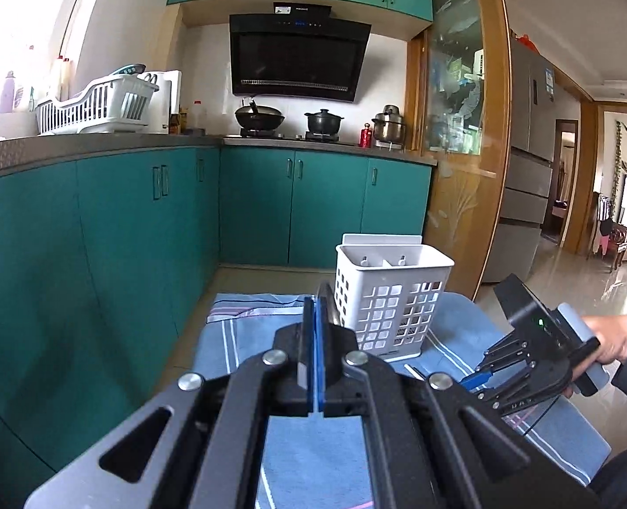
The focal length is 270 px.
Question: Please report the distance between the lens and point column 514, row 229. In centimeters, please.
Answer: roughly 148.9 cm

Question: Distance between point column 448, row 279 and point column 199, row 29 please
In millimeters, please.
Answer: roughly 2459 mm

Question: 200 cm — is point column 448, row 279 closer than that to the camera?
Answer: yes

